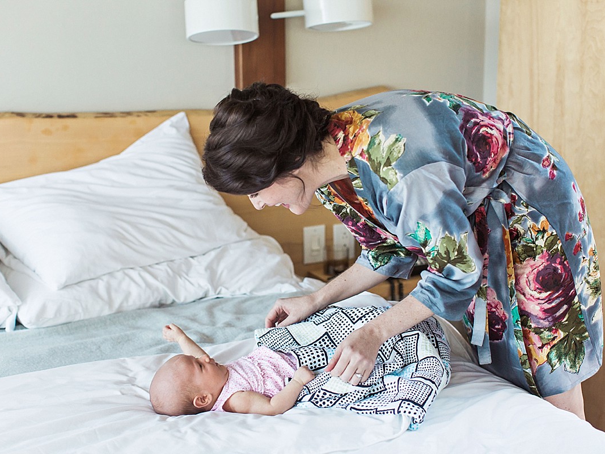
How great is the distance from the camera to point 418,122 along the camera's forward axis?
3.60ft

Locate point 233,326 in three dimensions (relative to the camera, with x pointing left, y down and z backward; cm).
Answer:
(19, 27, -167)

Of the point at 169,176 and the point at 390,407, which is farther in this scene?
the point at 169,176

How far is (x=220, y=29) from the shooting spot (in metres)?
2.12

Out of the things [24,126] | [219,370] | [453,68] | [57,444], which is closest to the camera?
[57,444]

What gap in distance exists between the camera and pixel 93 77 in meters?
2.21

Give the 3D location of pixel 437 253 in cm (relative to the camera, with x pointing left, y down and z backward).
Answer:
(-24, 5, -108)

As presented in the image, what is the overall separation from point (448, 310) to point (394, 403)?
20cm

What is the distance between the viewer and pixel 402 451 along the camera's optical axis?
1047mm

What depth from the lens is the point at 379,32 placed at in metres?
2.66

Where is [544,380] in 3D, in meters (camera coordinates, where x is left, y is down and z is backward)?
(-0.53, 0.33, -1.33)

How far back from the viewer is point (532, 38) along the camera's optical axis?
2.10 meters

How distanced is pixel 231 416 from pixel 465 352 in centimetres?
63

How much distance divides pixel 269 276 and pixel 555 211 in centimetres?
100

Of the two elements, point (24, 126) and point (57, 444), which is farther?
point (24, 126)

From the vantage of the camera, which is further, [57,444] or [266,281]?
[266,281]

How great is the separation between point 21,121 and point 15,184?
24 cm

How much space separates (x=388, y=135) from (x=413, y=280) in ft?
4.66

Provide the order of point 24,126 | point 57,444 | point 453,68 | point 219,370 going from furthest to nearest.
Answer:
point 453,68 → point 24,126 → point 219,370 → point 57,444

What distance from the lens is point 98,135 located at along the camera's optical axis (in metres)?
2.21

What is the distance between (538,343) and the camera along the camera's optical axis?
52.0 inches

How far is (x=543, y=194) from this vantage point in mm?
1235

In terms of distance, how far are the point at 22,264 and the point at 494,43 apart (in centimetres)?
223
